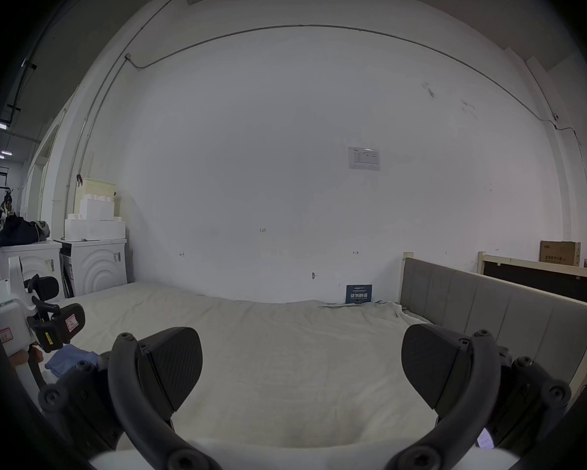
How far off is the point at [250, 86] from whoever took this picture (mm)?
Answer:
1235
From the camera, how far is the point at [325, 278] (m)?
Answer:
1.198
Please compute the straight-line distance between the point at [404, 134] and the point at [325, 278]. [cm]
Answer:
121.5
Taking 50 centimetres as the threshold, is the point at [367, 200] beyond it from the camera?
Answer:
yes
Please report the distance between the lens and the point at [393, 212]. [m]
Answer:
1.158
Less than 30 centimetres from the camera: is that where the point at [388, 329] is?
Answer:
no
